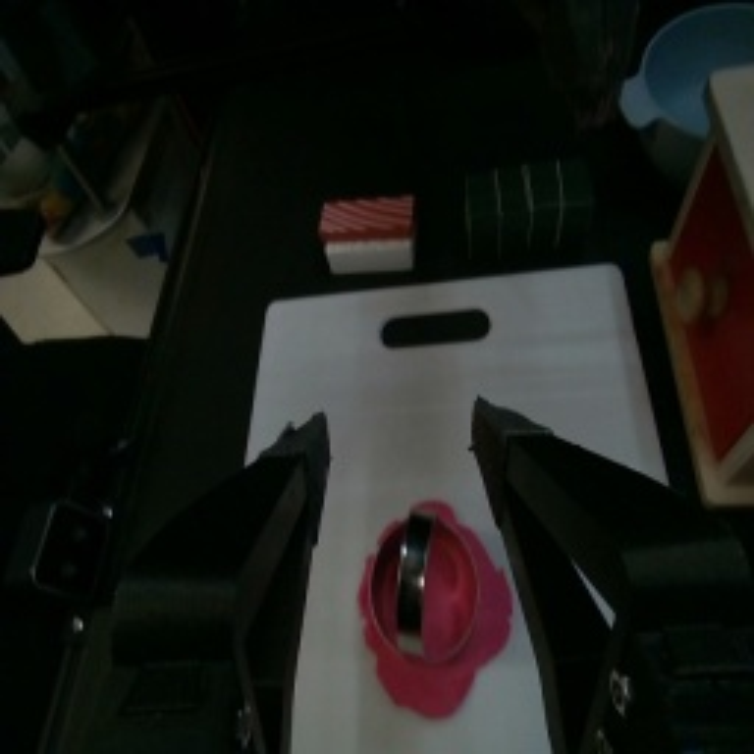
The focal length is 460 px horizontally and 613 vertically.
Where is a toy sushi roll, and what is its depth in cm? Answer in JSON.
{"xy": [531, 201], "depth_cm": 33.3}
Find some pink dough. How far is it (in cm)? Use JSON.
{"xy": [443, 673], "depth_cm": 24.9}
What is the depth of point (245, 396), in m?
0.348
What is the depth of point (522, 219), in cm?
33.6
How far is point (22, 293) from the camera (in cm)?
117.8
